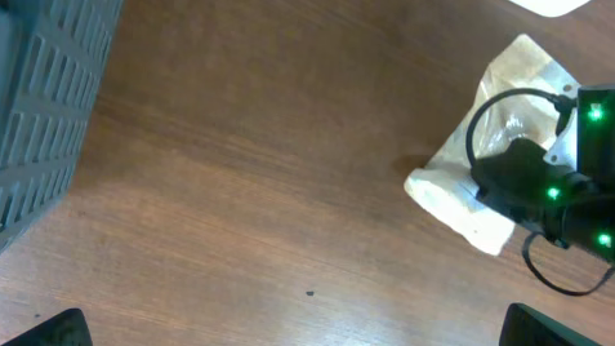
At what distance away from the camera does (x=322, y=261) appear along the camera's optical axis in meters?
0.451

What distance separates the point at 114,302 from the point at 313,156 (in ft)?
0.814

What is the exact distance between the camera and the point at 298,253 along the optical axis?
0.444 m

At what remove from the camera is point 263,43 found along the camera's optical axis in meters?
0.423

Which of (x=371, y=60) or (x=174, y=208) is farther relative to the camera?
(x=371, y=60)

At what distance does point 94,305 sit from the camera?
1.323ft

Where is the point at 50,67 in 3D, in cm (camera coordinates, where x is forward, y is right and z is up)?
(20.7, -12.9, 5.3)

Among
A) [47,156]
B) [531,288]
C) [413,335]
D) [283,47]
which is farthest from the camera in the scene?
[531,288]

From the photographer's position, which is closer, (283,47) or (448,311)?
(283,47)

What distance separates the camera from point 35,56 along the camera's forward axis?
18.2 cm

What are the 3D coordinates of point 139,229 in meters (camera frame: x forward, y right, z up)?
(0.408, -0.165, -0.055)

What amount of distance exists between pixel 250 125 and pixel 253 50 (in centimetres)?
7.5

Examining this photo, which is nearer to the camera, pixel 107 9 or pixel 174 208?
pixel 107 9

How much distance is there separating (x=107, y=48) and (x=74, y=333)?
33.9 cm

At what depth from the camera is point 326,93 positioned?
44.0 centimetres

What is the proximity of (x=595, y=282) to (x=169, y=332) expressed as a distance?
520mm

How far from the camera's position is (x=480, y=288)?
49.6 cm

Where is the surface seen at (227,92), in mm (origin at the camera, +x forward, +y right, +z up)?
(418, -80, 80)

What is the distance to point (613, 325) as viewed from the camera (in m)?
0.544

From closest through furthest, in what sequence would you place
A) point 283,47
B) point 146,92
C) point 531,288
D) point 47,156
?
point 47,156, point 146,92, point 283,47, point 531,288

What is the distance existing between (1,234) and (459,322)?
0.463 meters

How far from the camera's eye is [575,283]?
1.727ft

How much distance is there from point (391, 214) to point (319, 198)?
8.5cm
